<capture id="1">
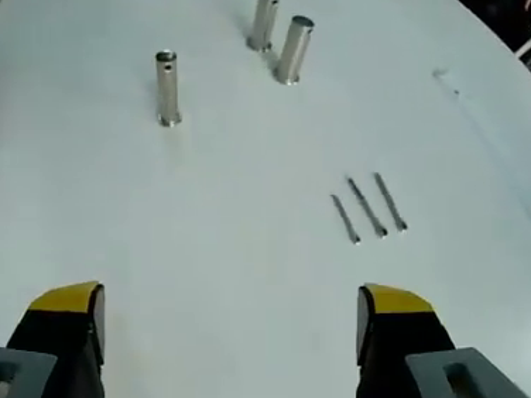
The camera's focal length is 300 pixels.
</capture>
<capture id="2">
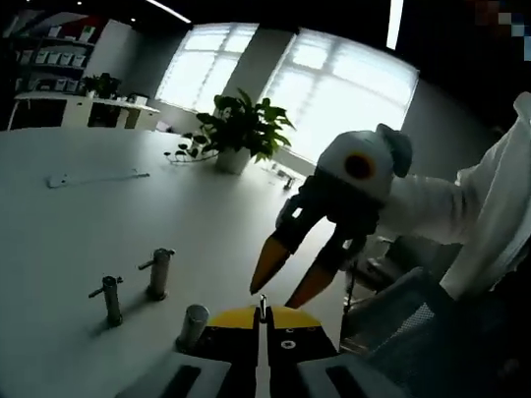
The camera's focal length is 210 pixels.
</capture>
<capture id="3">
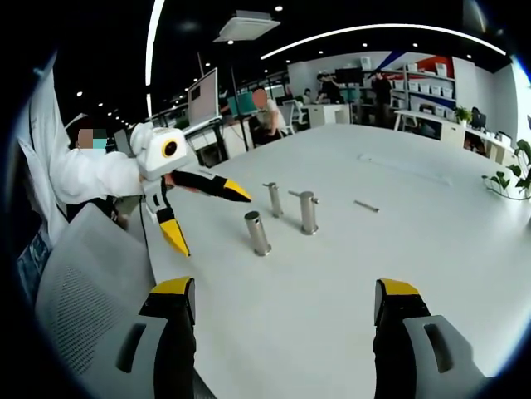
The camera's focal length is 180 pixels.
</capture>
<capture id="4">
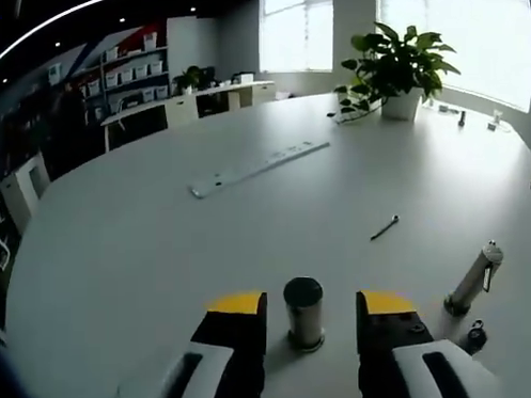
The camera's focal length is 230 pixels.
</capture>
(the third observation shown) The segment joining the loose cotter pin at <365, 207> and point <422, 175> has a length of 24.3 centimeters.
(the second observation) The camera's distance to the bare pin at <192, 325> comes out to 14.4 centimeters.
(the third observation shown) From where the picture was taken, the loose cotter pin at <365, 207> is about 28.7 centimeters away.
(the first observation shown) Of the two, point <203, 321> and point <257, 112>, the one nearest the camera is point <203, 321>.
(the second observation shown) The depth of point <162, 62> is 330.2 centimeters.
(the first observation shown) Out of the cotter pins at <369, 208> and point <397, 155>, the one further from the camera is point <397, 155>.
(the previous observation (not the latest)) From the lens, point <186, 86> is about 366.4 centimeters away.
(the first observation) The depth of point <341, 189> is 22.3 centimeters.
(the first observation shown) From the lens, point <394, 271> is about 20.2 centimeters away.
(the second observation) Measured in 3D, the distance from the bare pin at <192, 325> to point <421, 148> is 256.5 centimeters.
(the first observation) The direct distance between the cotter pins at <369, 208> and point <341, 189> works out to 2.6 centimeters.
